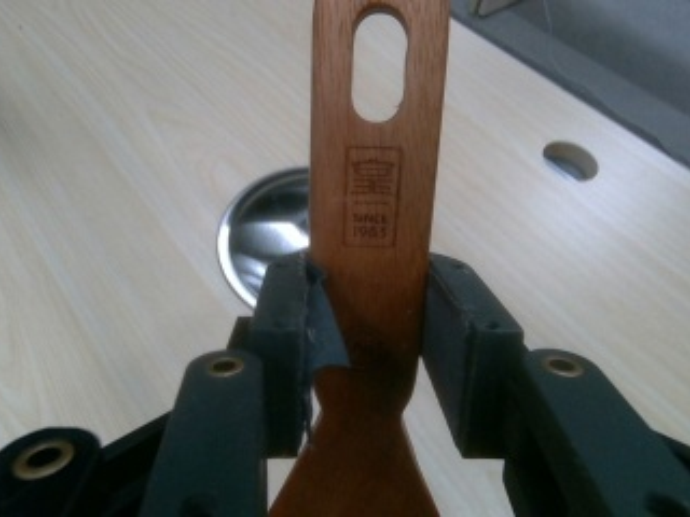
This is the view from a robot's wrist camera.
[request] From the camera's point of view, is the spot at <391, 322> or the spot at <296, 147> farther away?
[reply] the spot at <296, 147>
[request] Judging from the image, how far is the spot at <391, 322> from the spot at <296, 147> in centimetres? Roughly is fine.
[reply] 33 cm
[request] Who is nearer to the camera, the spot at <456, 406> or the spot at <665, 235>?
[reply] the spot at <456, 406>
[request] Kindly provide the distance between the spot at <180, 61> and the spatula at pixel <378, 194>. (Unit: centimetres) Roughly is fine.
[reply] 43 cm
[request] Next, the distance between the spot at <665, 235> and the spot at <542, 242>. (Unit: centimetres) Roughly is fine.
[reply] 11 cm
[request] What's the z-distance of the spatula at pixel <378, 194> from the camera in centimetres? Roughly is fine.
[reply] 9 cm
